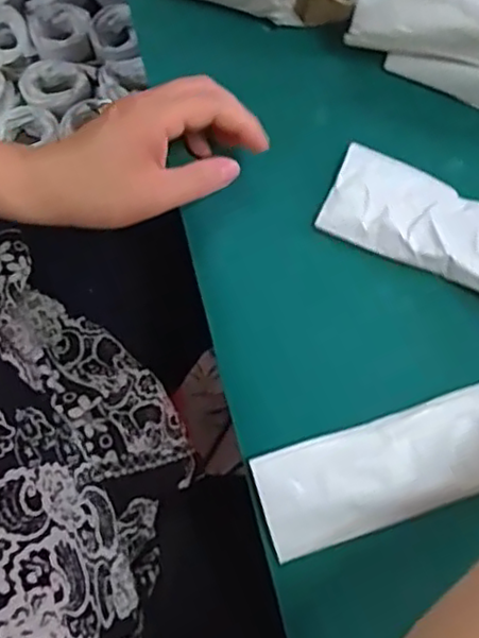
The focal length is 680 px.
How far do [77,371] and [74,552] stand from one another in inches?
8.20

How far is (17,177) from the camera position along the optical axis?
0.343 m

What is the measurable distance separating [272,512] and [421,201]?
195 millimetres

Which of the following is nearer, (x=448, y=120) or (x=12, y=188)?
(x=12, y=188)

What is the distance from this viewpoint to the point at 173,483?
50.9cm

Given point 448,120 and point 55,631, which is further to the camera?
point 448,120

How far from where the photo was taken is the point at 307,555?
1.344 ft

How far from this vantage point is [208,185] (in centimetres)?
37.4

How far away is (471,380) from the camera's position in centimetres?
40.9

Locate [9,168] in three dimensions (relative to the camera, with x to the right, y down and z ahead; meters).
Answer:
(-0.120, -0.079, 0.342)

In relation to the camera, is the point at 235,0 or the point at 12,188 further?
the point at 235,0

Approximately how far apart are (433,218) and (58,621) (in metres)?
0.280

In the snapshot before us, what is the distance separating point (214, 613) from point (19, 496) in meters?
0.342

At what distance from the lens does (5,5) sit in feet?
3.372

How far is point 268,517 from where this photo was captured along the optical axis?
0.400m

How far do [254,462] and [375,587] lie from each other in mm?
90

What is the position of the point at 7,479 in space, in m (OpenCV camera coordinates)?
(-0.084, 0.055, 0.263)

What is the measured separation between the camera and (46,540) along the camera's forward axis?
26.6 cm

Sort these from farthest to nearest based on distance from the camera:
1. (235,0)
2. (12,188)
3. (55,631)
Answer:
(235,0)
(12,188)
(55,631)

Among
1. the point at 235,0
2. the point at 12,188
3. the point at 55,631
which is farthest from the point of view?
the point at 235,0

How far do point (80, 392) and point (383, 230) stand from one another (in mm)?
221

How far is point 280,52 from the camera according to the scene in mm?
418

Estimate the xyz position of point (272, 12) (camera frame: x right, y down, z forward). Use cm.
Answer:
(2.1, -19.3, 39.8)
